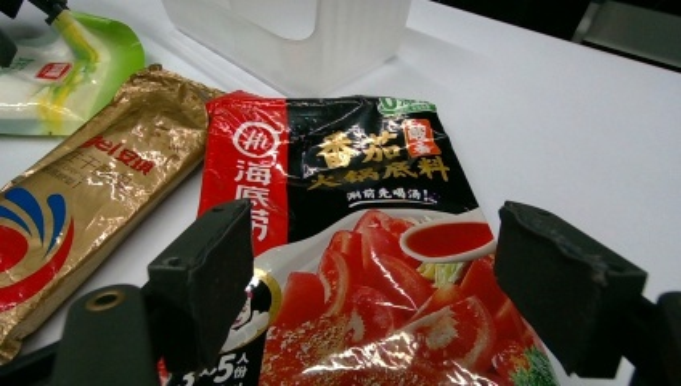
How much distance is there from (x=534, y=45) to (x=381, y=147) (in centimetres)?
26.3

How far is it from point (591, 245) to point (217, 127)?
0.189m

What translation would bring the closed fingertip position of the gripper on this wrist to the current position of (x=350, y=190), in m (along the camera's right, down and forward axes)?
(-0.003, -0.008, 0.061)

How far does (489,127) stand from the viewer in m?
0.261

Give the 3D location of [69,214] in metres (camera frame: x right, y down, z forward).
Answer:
(-0.128, 0.010, 0.165)

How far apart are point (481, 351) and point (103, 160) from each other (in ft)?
0.659

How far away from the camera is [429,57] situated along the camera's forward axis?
0.333m

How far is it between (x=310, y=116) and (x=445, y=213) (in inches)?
4.01

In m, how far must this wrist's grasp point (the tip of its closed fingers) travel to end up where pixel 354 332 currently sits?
0.041

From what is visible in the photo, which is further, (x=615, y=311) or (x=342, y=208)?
(x=342, y=208)

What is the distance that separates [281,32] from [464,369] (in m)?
0.297

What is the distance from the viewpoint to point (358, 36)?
0.264 meters

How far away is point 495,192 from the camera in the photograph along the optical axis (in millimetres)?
216

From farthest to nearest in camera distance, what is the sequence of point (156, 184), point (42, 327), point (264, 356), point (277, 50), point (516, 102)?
point (516, 102) > point (277, 50) > point (156, 184) > point (42, 327) > point (264, 356)

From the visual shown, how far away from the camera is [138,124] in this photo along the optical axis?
20.8 cm

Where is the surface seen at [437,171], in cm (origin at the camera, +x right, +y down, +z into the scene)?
(5.2, -1.1, 18.6)

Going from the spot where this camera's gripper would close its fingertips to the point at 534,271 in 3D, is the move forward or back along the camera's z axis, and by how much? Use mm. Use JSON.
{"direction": "back", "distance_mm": 33}

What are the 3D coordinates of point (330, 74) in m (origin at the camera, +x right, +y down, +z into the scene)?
(-0.008, -0.090, 0.266)

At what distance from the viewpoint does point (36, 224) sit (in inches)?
6.22

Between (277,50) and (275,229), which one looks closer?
(275,229)

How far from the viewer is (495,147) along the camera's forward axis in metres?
0.246

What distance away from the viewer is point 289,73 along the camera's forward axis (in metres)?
0.257

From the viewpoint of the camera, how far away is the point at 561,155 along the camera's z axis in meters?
0.241

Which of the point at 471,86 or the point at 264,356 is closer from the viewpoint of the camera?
the point at 264,356

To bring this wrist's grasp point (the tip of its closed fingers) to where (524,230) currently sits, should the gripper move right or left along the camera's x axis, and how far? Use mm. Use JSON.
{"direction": "right", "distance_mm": 34}

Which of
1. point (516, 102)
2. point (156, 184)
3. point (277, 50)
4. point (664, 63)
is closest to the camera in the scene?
point (156, 184)

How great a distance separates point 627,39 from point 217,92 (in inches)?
64.77
